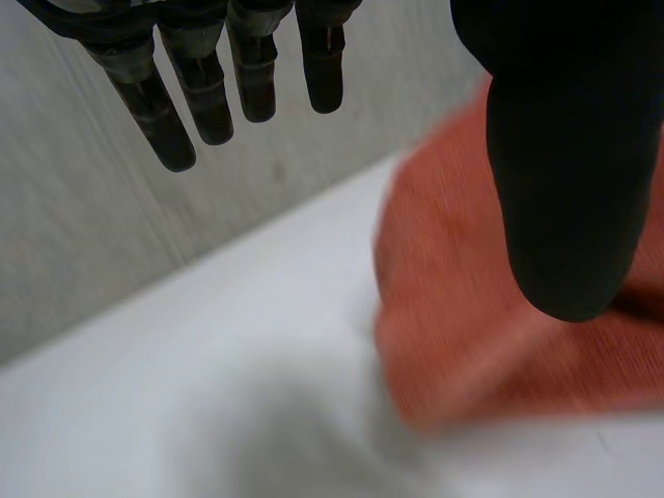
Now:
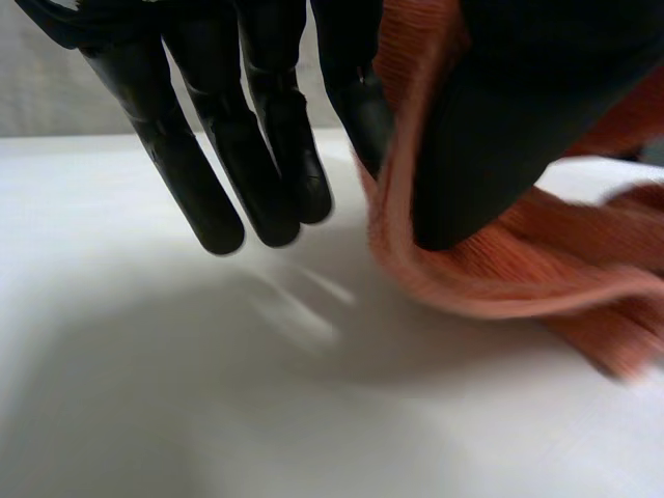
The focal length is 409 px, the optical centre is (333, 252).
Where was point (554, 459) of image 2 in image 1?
out of view
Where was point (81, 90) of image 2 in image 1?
[204, 217]
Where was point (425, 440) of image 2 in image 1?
out of view
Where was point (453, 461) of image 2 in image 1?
out of view
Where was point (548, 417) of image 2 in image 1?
out of view
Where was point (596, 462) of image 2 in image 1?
out of view
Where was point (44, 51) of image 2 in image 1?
[171, 200]
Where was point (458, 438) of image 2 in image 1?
out of view
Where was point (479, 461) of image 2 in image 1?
out of view
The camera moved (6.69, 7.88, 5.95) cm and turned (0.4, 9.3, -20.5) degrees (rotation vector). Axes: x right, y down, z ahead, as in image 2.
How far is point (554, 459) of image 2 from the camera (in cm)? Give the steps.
Match in image 1: out of view, so can't triangulate
Depth by eye ≈ 16.9 cm
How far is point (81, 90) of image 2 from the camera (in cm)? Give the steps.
Match in image 1: (204, 217)
Lens distortion: small
Corrected for the turn = (204, 217) rotated by (-0.4, -9.3, 20.5) degrees = (150, 160)
Disparity in y = 160 − 90 = 70 px
Pixels from centre = 160 − 252 = -92 px
Depth = (focal length × move down − pixels from centre × move ahead) ÷ disparity = (409 × 7.88 − (-92) × 5.95) ÷ 70 = (3222.92 − (-547.4)) ÷ 70 = 3770.32 ÷ 70 = 53.9 cm
